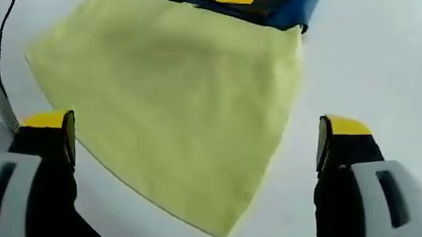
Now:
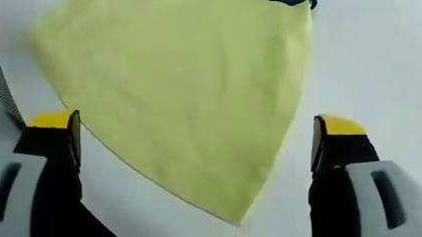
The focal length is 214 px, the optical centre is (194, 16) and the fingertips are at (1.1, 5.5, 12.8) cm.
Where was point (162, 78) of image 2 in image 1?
[155, 100]
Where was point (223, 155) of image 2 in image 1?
[211, 174]
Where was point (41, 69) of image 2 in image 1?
[39, 86]
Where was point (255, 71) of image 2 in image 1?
[244, 95]
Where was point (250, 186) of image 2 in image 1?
[236, 204]
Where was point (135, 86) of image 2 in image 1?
[128, 106]
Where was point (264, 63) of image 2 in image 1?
[254, 88]
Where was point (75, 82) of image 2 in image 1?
[72, 99]
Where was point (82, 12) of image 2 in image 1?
[80, 33]
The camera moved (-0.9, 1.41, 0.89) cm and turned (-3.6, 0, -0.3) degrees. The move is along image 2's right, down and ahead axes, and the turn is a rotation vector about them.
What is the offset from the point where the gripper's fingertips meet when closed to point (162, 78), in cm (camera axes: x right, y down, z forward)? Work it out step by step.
Match in image 1: (155, 100)
Lens distortion: small
Without the rotation = (155, 100) rotated by (3.6, 0, 0.3) degrees = (155, 85)
Disparity in x = 155 - 162 = -7 px, too small to triangulate
Estimated depth ~ 19.6 cm
Right of the camera ~ -3.0 cm
Down from the camera ~ 5.9 cm
Offset = (right, down, depth) - fingertips = (-3.0, 5.9, 19.6) - (1.1, 5.5, 12.8) = (-4.1, 0.4, 6.8) cm
Would closing now pinch that exact spot? no
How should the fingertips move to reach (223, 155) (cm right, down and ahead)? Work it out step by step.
Match in image 1: (211, 174)
Lens distortion: too large to triangulate
Estimated depth ~ 14.1 cm
Right of the camera ~ 2.3 cm
Down from the camera ~ 10.9 cm
Offset = (right, down, depth) - fingertips = (2.3, 10.9, 14.1) - (1.1, 5.5, 12.8) = (1.2, 5.4, 1.3) cm
Would closing now pinch that exact spot? no
